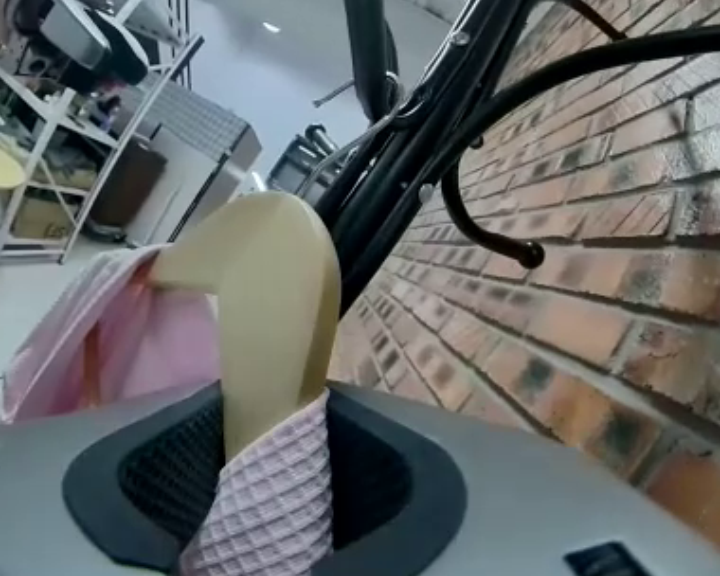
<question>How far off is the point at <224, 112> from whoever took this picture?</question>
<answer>232.9 centimeters</answer>
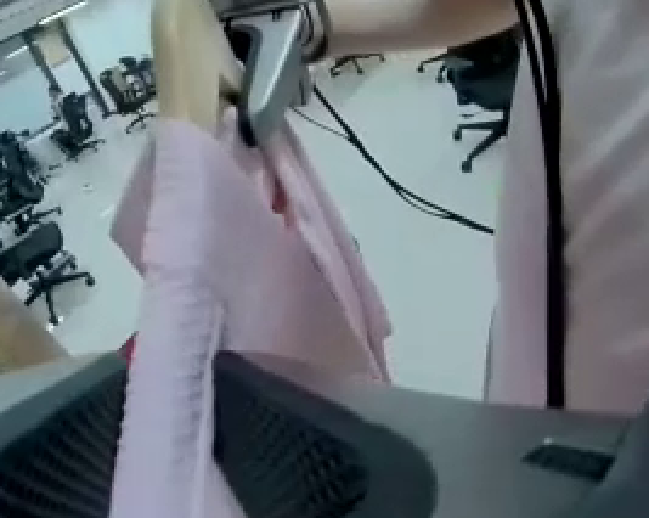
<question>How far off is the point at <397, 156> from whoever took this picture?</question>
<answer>313.5 centimeters</answer>
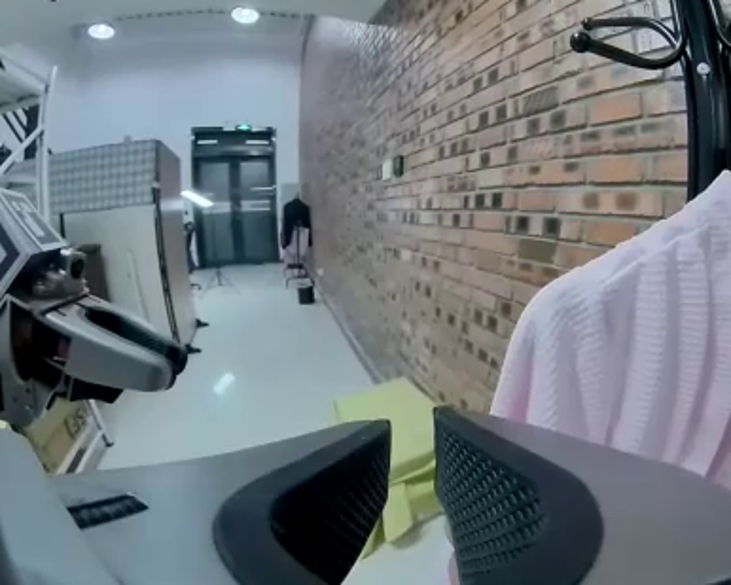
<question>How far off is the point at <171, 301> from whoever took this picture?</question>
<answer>240.2 centimeters</answer>
